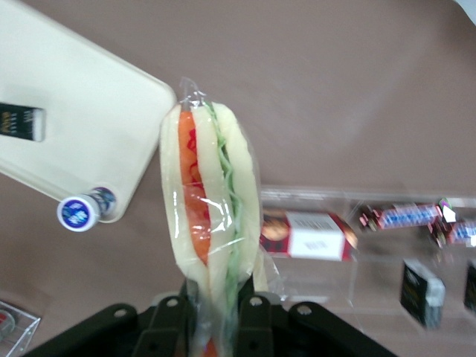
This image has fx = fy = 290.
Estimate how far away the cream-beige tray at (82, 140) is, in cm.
50.2
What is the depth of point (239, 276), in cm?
12.7
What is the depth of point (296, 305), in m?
0.107
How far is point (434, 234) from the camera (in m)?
0.481
